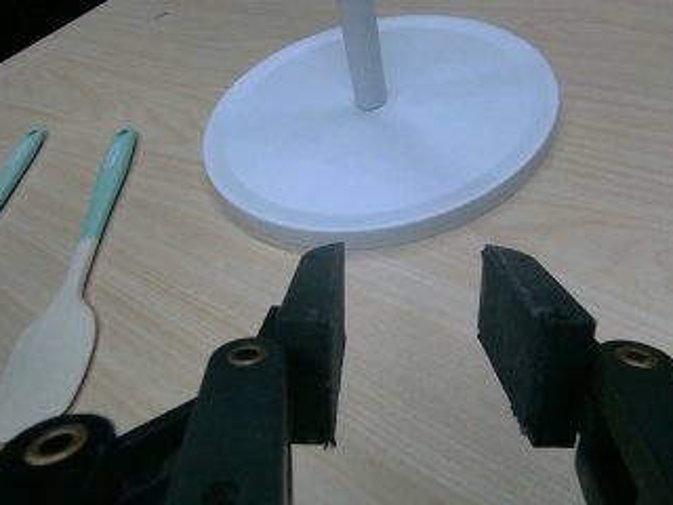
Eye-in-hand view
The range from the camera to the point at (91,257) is 25.3 centimetres.
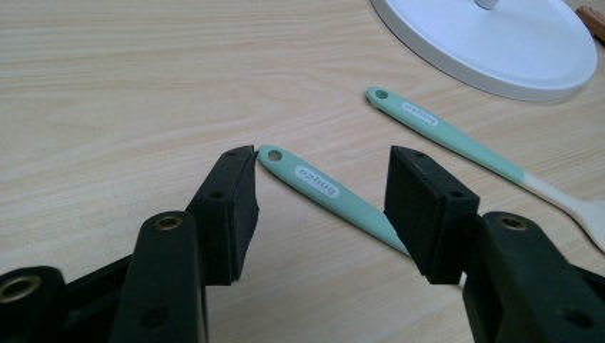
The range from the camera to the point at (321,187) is 15.0 centimetres.
